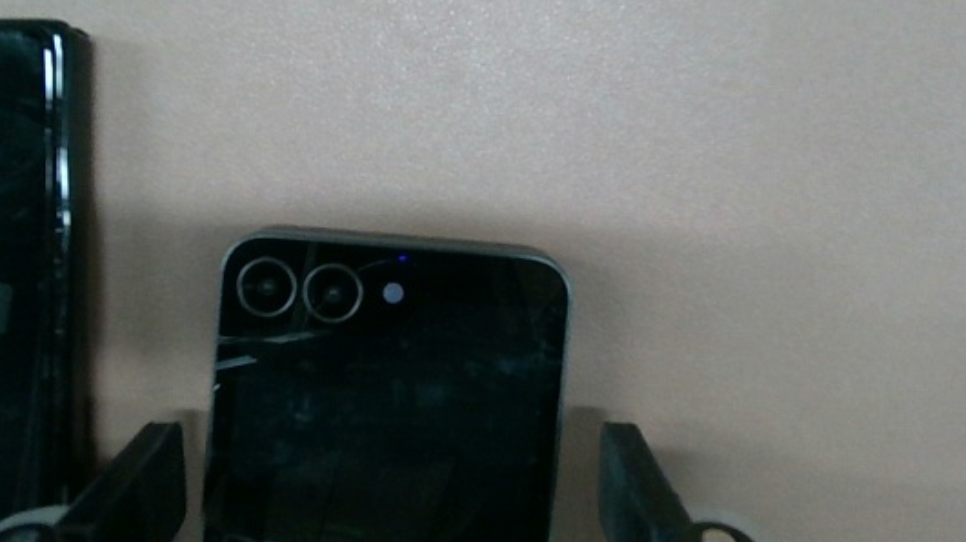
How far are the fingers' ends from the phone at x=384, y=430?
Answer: 1.1in
